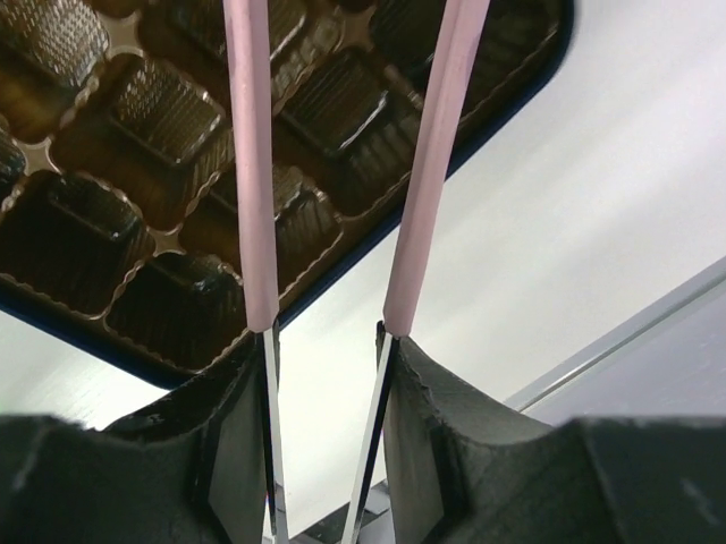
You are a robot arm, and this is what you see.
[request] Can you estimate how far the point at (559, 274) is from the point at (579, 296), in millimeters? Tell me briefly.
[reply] Approximately 22 millimetres.
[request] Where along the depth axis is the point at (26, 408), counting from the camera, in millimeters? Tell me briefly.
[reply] Roughly 242 millimetres.
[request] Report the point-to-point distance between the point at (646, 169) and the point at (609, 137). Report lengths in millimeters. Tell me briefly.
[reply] approx 29 millimetres
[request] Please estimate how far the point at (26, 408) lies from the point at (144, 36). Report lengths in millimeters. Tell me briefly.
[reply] 213 millimetres
